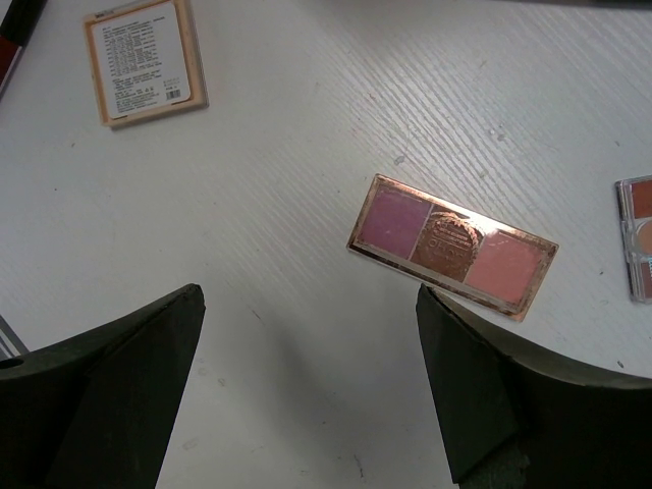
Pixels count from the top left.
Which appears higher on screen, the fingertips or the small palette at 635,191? In the shot, the small palette at 635,191 appears higher than the fingertips.
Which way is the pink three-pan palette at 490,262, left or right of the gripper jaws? Right.
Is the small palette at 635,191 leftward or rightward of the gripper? The answer is right.
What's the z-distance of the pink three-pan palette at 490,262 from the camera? 220 mm or so.
